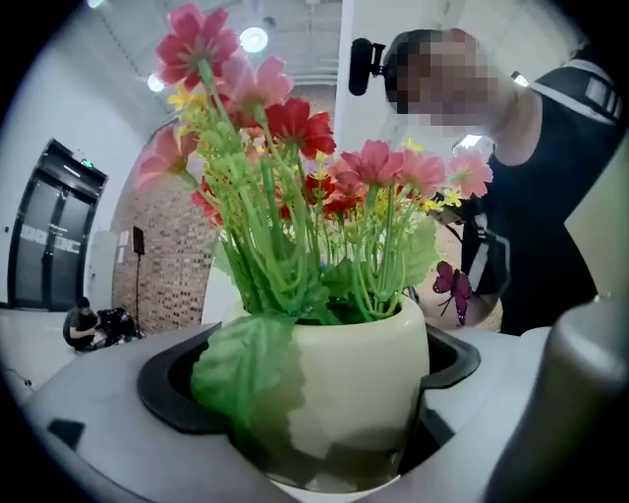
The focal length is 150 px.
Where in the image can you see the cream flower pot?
(356, 378)

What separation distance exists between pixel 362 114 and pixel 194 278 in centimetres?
250.2

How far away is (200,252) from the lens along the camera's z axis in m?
1.57

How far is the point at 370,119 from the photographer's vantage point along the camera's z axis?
1.04m

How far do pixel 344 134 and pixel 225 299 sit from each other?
199.4 centimetres

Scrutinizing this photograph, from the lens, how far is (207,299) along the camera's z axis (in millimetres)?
1259

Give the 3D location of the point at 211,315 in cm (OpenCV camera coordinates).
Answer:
(-103.3, 63.7, 120.1)

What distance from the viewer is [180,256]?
61.27 inches

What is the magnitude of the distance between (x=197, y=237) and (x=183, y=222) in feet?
1.33

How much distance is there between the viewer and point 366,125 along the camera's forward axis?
111.1 centimetres

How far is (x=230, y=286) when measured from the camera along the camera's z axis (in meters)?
1.32

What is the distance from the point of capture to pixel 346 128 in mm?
1171

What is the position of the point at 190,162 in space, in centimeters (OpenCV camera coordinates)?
(-213.3, -147.4, 181.0)

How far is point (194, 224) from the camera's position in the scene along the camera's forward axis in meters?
1.65
